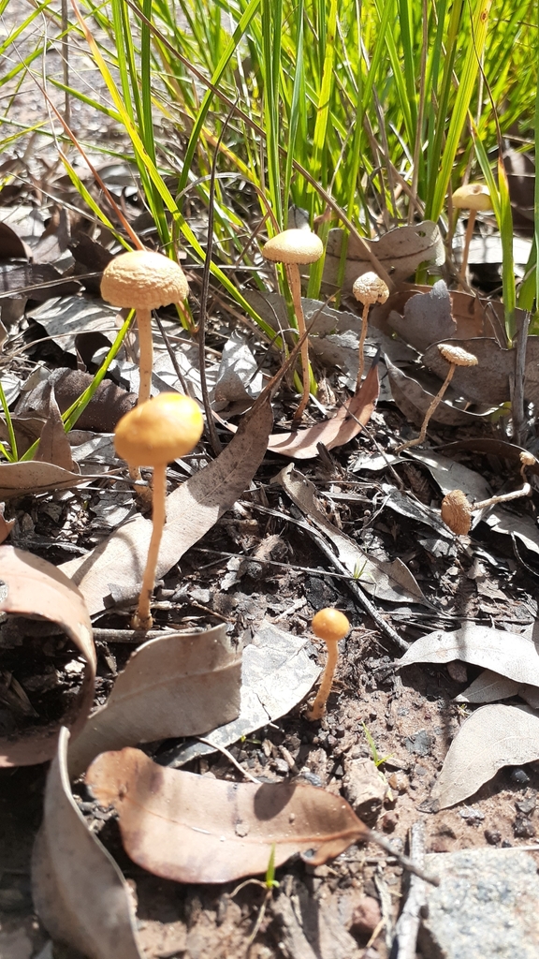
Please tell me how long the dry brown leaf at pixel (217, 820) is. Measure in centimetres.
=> Approx. 6.8 centimeters.
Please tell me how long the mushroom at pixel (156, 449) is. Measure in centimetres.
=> Approx. 5.5 centimeters.
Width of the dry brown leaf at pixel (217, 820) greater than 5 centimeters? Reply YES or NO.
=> NO.
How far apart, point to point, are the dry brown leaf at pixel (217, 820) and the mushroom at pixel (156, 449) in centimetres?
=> Approx. 9.7 centimeters.
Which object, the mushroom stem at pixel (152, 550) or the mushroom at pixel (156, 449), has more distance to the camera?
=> The mushroom stem.
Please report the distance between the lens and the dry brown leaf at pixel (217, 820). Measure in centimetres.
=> Approx. 21.8 centimeters.
